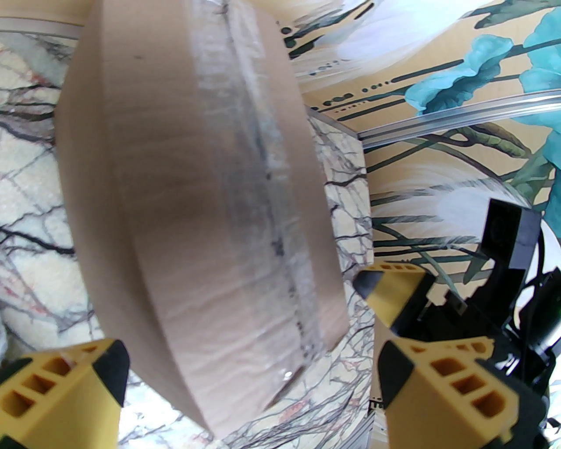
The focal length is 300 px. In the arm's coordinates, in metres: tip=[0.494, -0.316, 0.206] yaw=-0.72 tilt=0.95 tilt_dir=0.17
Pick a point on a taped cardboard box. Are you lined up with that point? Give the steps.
Taped cardboard box: at (175, 197)
Spot straight below the gripper: (196, 338)
Error right in the image ≈ -0.013 m
Error up in the image ≈ 0.055 m
Image right, in the arm's axes = (cos(yaw), sin(yaw)) = (cos(-0.72), sin(-0.72)) = (0.752, -0.659)
Image up, in the arm's axes = (-sin(yaw), cos(yaw)) = (0.659, 0.752)
Move = error right × image right + error up × image up = -0.013 × (0.752, -0.659) + 0.055 × (0.659, 0.752) = (0.026, 0.050) m
Goal = tip + move = (0.494, -0.316) + (0.026, 0.050) = (0.520, -0.266) m
Length of the move = √(0.026² + 0.050²) = 0.056 m
Lined up (within 0.02 m)? 0.056 ≥ 0.02, so no
